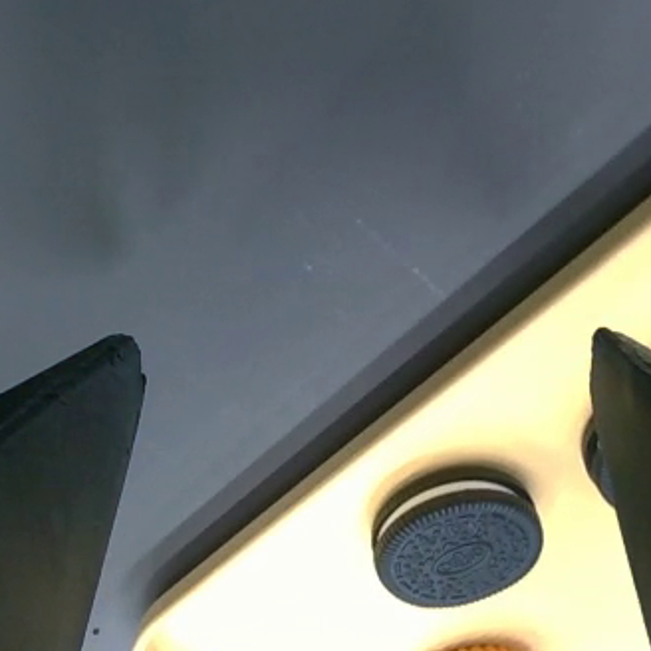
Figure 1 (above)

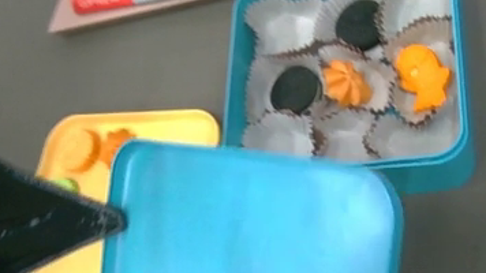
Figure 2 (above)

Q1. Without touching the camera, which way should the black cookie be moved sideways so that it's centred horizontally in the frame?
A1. left

